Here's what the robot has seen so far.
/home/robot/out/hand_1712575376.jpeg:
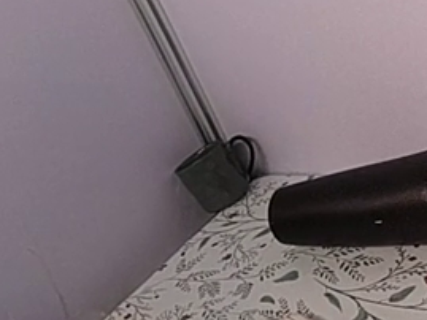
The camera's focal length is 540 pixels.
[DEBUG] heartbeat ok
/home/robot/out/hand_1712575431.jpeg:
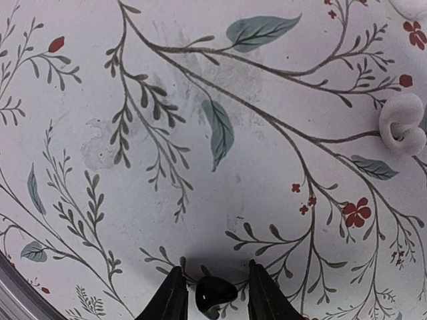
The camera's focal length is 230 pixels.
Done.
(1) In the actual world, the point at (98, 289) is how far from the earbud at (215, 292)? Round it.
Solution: 7 cm
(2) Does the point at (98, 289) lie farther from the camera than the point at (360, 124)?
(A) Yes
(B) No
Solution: A
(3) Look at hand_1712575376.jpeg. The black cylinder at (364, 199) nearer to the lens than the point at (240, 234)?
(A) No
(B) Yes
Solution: B
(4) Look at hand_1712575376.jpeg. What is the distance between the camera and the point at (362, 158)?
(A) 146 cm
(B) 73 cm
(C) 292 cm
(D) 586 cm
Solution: B
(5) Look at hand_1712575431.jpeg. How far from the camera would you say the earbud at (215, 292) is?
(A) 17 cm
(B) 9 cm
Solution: B
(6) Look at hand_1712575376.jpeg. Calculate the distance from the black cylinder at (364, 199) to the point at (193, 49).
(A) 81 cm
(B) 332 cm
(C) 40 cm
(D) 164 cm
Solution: C
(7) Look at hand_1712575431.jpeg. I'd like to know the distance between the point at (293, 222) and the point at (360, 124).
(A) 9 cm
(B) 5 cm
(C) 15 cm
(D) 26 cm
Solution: B
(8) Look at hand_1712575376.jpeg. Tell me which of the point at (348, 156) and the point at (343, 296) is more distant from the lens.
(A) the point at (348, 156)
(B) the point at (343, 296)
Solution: A
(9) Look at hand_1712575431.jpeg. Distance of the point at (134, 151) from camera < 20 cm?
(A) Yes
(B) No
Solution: A
